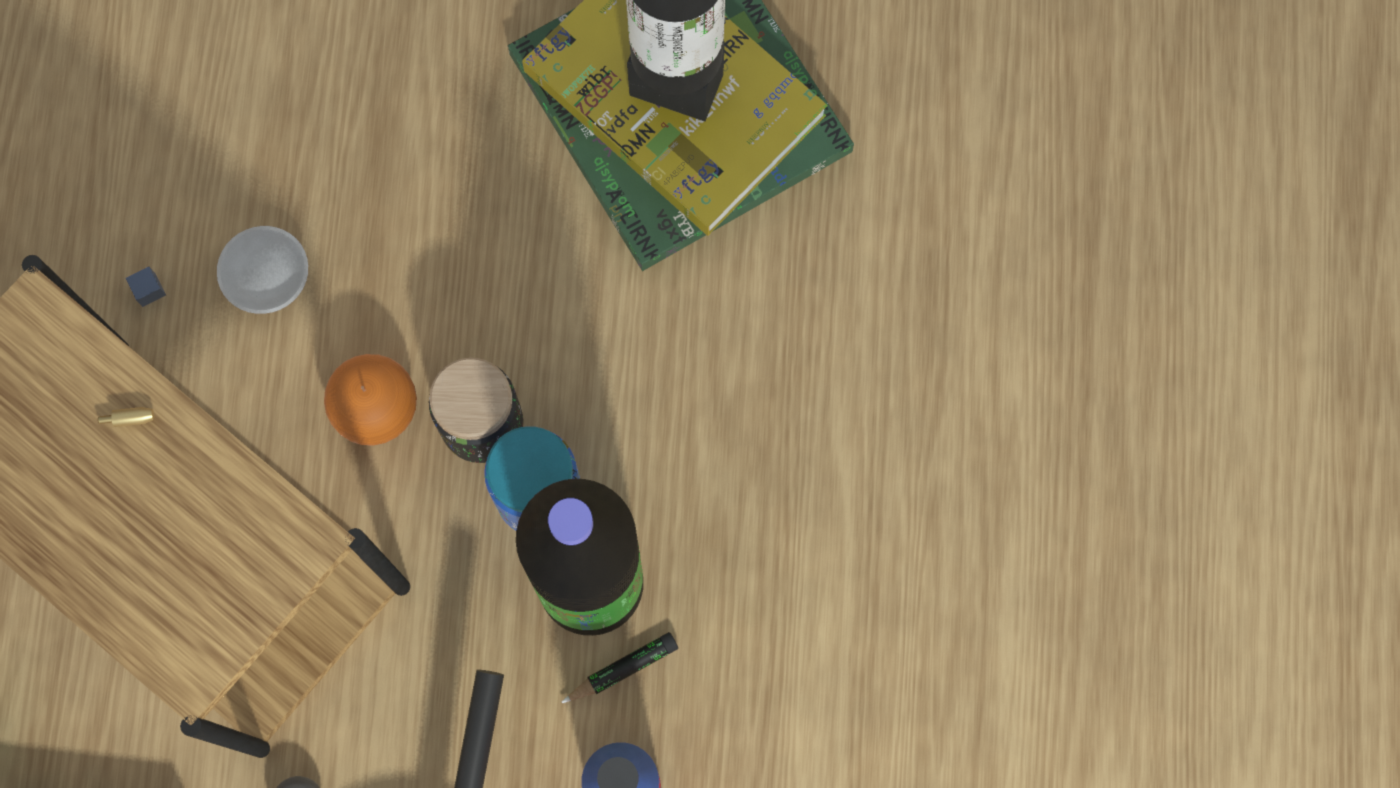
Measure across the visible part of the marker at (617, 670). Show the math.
Actual size: about 10.4 cm
Edge pixels: (562, 701), (674, 639)
Size in pixels = sqrt((674 - 562)^2 + (701 - 639)^2) = 128 px
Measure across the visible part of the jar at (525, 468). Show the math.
Actual size: about 7.0 cm
Edge pixels: (491, 497), (561, 440)
Size in pixels = sqrt((561 - 491)^2 + (497 - 440)^2) = 90 px
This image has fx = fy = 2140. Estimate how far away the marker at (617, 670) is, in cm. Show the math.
Distance from the camera = focal length * actual size / size in pixels = 2140 * 10.4 / 128 = 173.9 cm
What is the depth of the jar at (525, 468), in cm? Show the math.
Distance from the camera = focal length * actual size / size in pixels = 2140 * 7.0 / 90 = 166.4 cm
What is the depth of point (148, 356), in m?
1.82
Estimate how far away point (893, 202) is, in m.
1.85
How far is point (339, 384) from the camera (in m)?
1.75
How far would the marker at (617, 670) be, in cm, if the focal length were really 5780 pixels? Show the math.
Distance from the camera = focal length * actual size / size in pixels = 5780 * 10.4 / 128 = 469.6 cm
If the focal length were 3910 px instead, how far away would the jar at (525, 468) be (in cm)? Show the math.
Distance from the camera = focal length * actual size / size in pixels = 3910 * 7.0 / 90 = 304.1 cm
